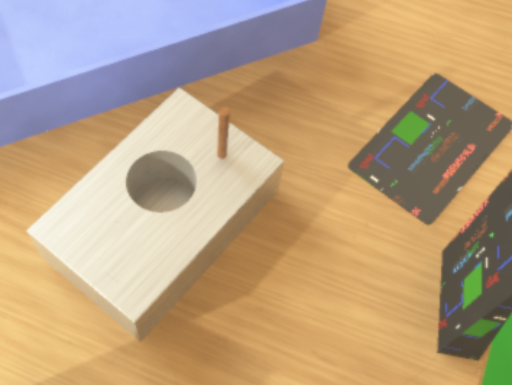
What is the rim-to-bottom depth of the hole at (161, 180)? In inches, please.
1.1 inches.
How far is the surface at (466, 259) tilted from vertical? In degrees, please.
0 deg.
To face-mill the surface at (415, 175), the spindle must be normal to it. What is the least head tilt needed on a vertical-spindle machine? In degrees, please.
0 deg.
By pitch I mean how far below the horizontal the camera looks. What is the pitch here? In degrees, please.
61 deg.
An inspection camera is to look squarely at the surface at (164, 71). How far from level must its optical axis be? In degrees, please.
0 deg.
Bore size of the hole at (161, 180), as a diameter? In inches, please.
1.3 inches.
